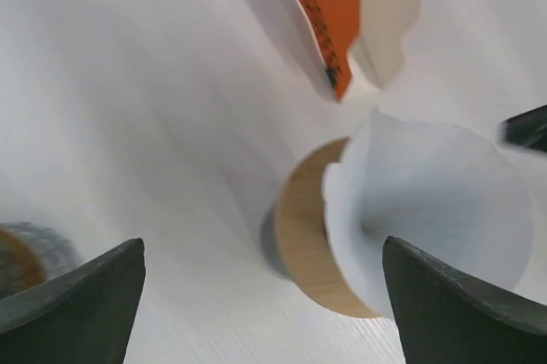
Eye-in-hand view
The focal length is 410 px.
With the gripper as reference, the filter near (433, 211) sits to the right.
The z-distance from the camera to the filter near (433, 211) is 24 centimeters.
